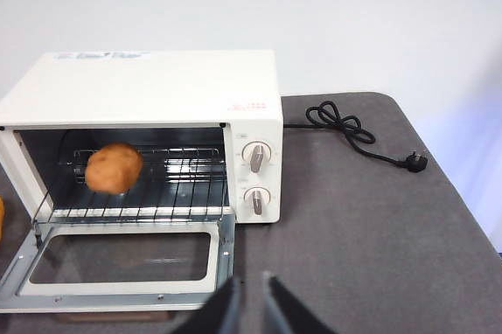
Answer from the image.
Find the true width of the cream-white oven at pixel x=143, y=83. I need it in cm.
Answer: 35.6 cm
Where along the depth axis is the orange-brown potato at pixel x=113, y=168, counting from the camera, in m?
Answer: 0.512 m
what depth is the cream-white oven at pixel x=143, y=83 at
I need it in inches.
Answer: 20.8 in
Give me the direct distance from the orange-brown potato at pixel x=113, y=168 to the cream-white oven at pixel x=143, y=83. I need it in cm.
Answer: 12.1 cm
